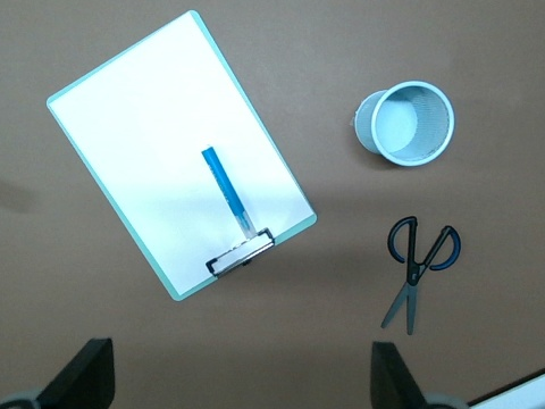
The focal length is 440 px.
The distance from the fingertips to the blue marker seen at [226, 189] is 39.8 centimeters.
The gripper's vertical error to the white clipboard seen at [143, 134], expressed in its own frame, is 8.7 centimeters up.
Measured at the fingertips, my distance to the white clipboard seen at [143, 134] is 44.4 centimeters.
